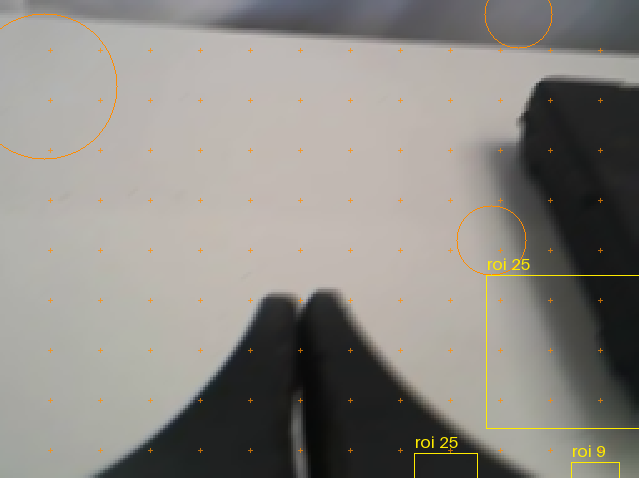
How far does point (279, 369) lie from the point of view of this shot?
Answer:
9 cm
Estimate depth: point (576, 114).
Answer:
45 cm
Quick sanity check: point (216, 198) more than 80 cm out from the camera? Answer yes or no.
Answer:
no
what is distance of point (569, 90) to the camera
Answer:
47 cm
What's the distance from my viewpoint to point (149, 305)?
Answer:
37 cm
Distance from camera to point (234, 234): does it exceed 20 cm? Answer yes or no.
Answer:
yes
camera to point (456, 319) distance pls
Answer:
38 cm
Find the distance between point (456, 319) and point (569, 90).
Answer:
20 cm
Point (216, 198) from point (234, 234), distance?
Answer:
4 cm
